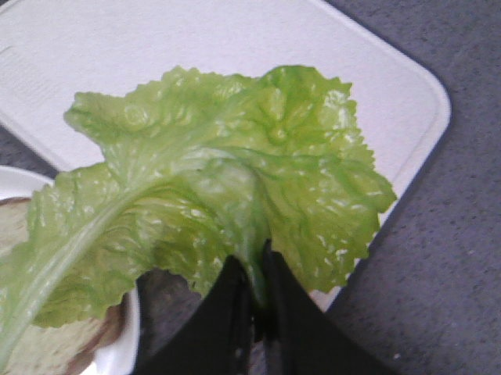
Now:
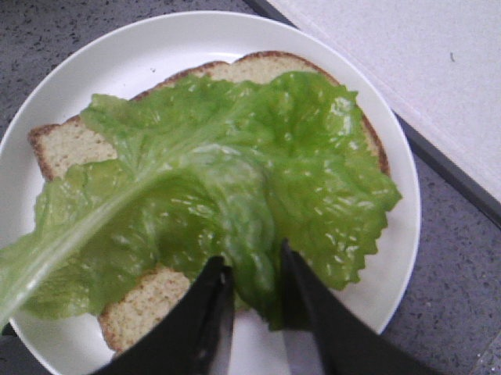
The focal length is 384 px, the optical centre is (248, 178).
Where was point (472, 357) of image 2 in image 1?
out of view
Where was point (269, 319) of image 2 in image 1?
moved
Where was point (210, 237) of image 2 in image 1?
moved
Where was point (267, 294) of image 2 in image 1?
moved
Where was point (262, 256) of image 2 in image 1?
moved
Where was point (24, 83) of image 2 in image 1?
out of view
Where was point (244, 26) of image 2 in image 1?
out of view
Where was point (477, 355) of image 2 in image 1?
out of view
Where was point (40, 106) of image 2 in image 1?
out of view
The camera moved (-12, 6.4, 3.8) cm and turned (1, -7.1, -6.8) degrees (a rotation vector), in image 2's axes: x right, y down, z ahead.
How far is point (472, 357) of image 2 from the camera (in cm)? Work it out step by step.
Same point in image 1: out of view, so can't triangulate
Depth ≈ 16.5 cm
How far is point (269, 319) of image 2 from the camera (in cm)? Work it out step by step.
Same point in image 1: it moved, so can't triangulate
Depth ≈ 11.2 cm
